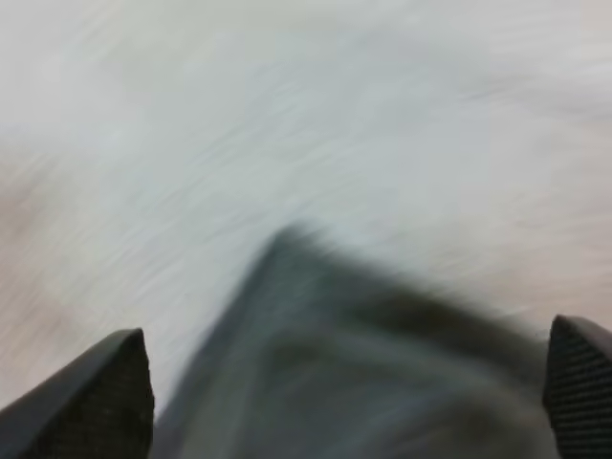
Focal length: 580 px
How far is point (57,338) from where the picture was taken? 36.9 centimeters
In this photo, does point (54,358) lie less than 70 centimeters from the point the shot was taken from? Write 1 for yes and 0 for no. 1
How much distance separates the camera from point (246,32)? 36.6 centimeters
is point (521,290) nearer to camera compared to point (209,129)
Write 1 for yes and 0 for no. 1
how far away is point (361,379) from the camera in this shot 30.2 centimeters
Point (326,185) — depth? 32.9 centimeters
